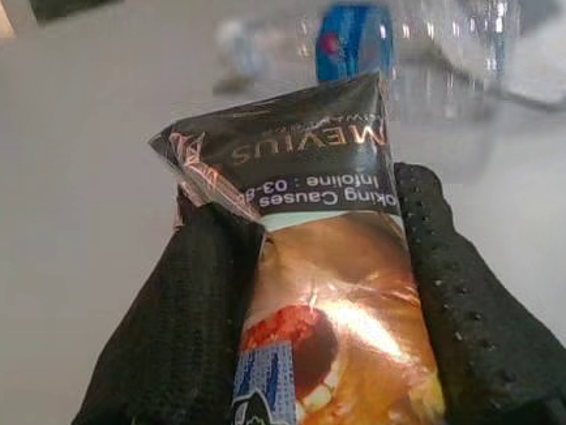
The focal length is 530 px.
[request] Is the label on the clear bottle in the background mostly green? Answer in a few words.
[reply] No, it's mostly blue
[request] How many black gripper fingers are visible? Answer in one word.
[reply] Two
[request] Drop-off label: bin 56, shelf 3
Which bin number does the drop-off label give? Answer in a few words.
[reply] Bin 56
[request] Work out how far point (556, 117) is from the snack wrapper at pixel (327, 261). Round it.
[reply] 20 cm.
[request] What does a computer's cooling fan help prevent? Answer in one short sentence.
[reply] It helps prevent the computer's parts from overheating.
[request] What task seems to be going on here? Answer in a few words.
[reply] Picking up a crumpled cigarette packet
